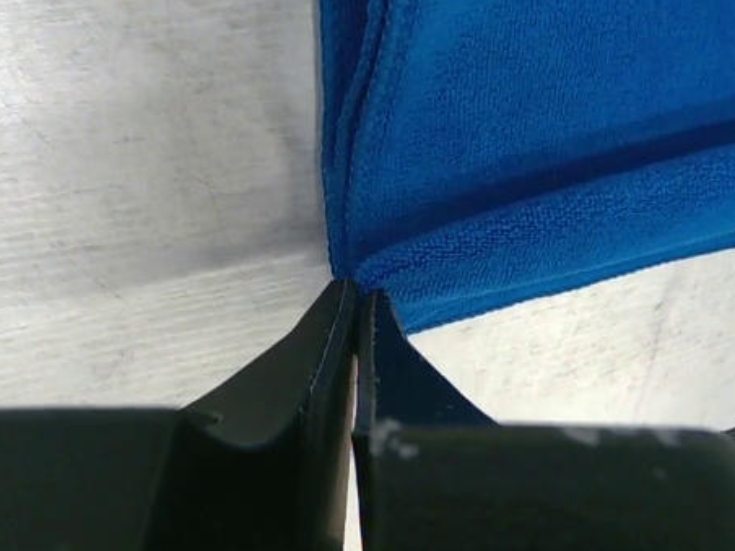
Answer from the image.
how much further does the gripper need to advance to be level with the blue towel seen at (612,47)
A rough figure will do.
approx. 0.06 m
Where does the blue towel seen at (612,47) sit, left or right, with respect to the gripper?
right
